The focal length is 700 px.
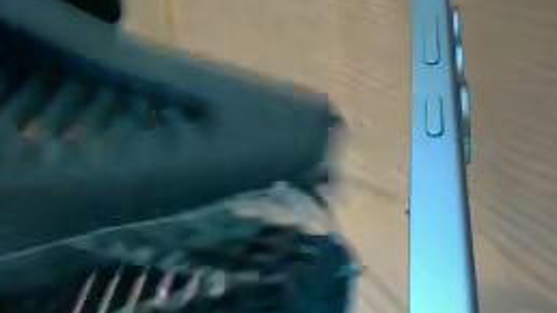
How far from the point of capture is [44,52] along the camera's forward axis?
103 mm

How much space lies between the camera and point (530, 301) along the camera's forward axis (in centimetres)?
28.6

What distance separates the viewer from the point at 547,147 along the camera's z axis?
0.259 m

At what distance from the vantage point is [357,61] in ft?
1.284

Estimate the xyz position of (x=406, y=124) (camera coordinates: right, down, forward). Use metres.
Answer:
(0.066, -0.016, 0.352)

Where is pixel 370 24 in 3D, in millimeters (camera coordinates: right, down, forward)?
(49, -69, 369)

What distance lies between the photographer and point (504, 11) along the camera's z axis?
269 millimetres

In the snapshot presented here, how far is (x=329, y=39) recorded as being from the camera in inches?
16.46

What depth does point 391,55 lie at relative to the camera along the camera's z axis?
35.5cm

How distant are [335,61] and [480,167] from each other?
5.46 inches

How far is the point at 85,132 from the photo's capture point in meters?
0.097

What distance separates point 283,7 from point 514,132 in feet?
0.761

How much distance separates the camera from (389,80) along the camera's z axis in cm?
36.1

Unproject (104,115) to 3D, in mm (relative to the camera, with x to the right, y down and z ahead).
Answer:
(-22, -5, 99)
